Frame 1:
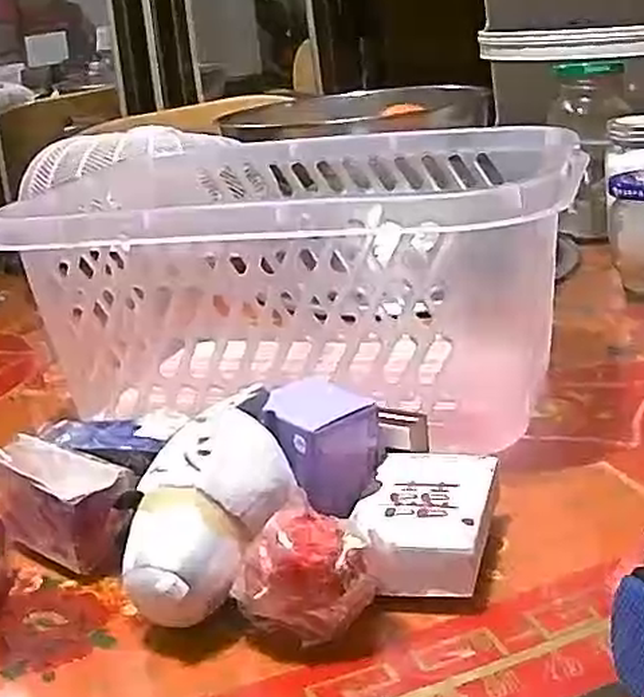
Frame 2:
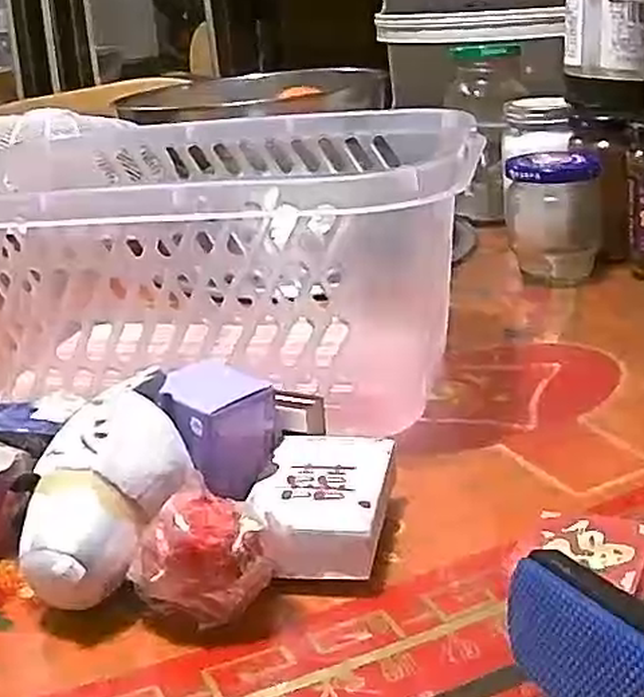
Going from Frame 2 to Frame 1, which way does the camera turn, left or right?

left

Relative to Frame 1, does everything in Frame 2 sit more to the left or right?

left

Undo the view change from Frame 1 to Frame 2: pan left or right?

left

